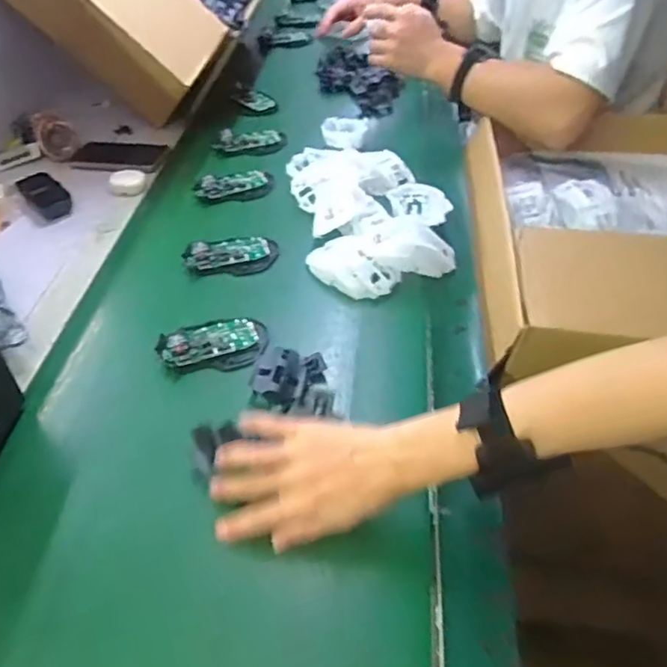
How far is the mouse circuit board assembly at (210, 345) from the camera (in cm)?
60.0
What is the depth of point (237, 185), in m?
0.814
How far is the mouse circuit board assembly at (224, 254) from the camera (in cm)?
70.6
